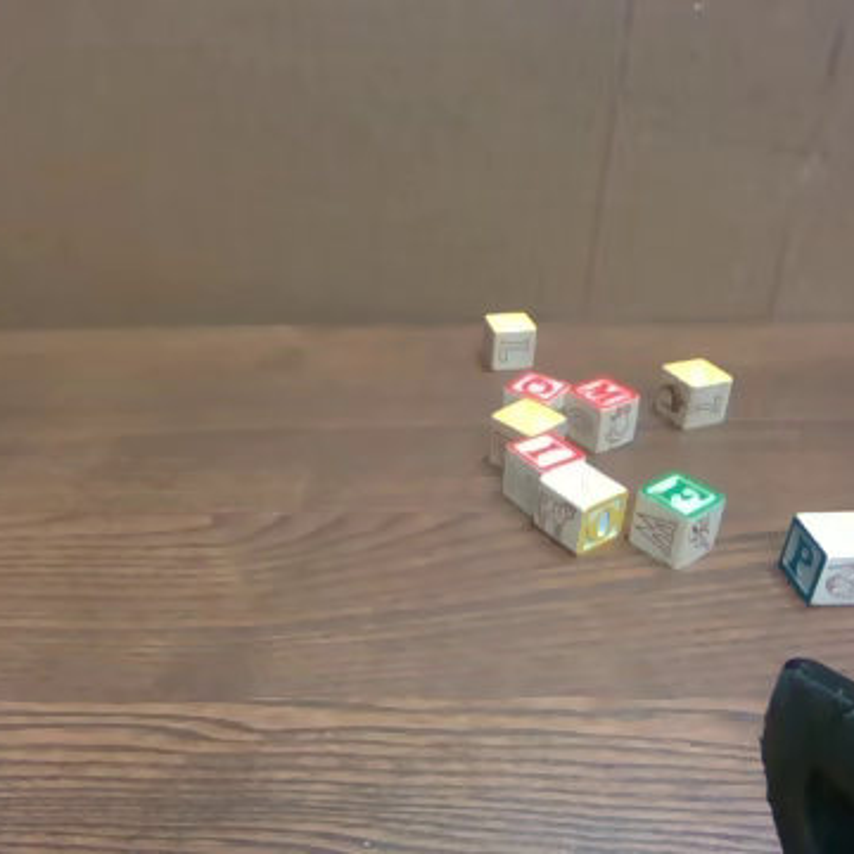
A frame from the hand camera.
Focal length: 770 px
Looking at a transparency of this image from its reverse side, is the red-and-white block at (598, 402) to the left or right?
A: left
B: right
A
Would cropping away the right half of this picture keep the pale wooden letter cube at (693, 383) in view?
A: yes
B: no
B
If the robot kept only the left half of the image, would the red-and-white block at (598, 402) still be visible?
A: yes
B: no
B
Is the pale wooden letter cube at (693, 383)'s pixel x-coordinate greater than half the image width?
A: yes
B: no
A
